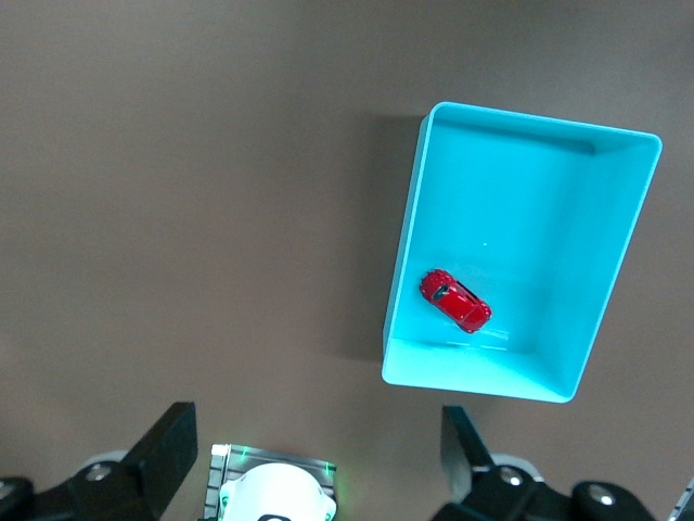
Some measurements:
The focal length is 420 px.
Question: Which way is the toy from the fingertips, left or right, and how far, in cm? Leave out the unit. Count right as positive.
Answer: 12.7

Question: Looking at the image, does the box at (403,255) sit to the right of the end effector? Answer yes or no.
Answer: yes

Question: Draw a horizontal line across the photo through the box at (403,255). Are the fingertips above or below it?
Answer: below

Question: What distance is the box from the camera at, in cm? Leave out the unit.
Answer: 40.5

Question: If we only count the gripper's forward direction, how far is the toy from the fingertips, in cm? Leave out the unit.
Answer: 28.4

